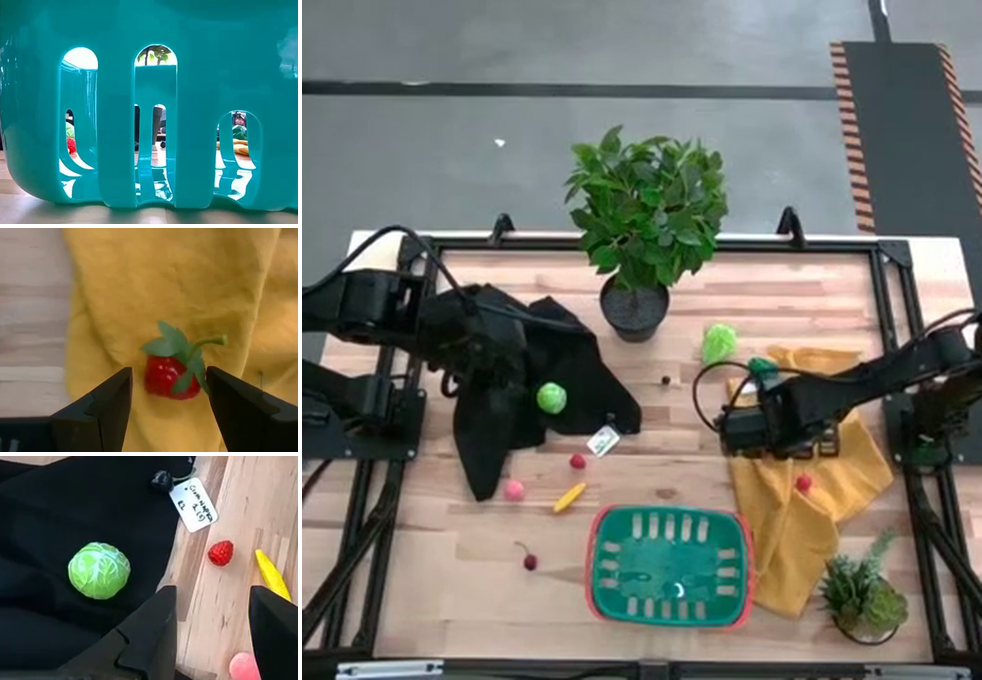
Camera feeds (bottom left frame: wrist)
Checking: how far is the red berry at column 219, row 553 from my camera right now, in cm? 33.2
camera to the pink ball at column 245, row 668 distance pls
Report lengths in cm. 32.5
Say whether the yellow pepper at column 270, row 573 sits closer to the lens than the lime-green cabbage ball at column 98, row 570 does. no
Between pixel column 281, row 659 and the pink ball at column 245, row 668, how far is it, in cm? 26.4
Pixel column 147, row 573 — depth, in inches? 13.1
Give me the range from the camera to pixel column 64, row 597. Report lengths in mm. 315
